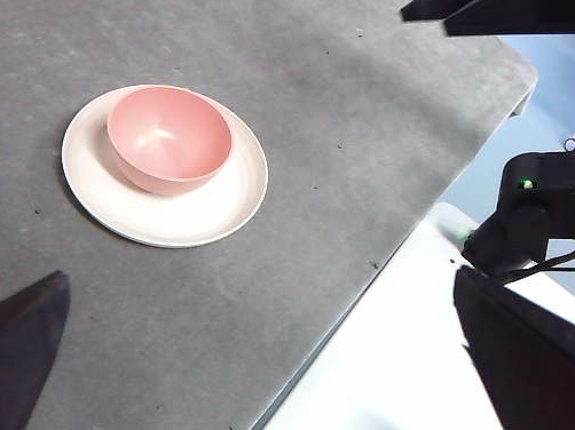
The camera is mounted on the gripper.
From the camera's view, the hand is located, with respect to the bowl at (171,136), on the right.
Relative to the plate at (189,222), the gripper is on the right.
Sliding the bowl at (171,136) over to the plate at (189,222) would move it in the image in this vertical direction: down.
